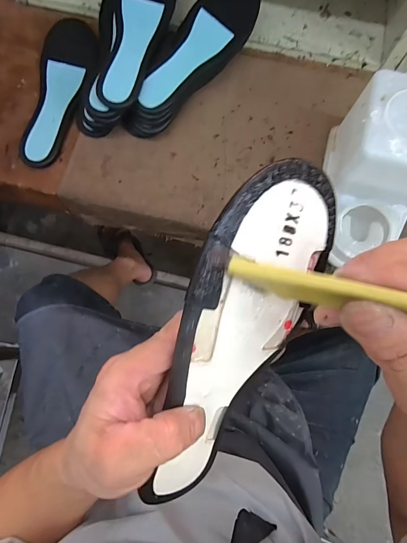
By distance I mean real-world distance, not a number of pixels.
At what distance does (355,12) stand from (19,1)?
1.701 feet

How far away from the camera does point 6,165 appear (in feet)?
1.458

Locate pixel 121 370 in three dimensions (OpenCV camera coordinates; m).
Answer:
(-0.045, 0.054, 0.174)

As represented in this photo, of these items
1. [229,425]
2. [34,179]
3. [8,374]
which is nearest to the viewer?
[34,179]

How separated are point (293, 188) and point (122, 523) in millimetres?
297

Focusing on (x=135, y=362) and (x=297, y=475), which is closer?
(x=135, y=362)

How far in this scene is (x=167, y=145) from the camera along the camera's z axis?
447 millimetres

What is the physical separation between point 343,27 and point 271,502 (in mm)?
647

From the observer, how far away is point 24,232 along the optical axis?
1.146m

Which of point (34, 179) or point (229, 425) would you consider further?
point (229, 425)

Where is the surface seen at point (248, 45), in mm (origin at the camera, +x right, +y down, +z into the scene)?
(69, -342, 481)

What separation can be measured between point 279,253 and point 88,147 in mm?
386

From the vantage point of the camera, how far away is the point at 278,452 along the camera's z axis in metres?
0.457

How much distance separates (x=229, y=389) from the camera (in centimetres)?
19.6

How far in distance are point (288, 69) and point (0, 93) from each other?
1.398 feet

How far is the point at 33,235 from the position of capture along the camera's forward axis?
3.805 feet

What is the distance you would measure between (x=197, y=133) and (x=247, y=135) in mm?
73

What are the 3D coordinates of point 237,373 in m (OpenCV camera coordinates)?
(0.021, 0.062, 0.191)

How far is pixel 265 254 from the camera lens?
0.536ft

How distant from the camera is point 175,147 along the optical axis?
447 millimetres

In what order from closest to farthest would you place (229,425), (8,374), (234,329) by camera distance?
(234,329) → (229,425) → (8,374)

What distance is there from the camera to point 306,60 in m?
0.481

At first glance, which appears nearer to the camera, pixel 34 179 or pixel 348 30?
pixel 34 179
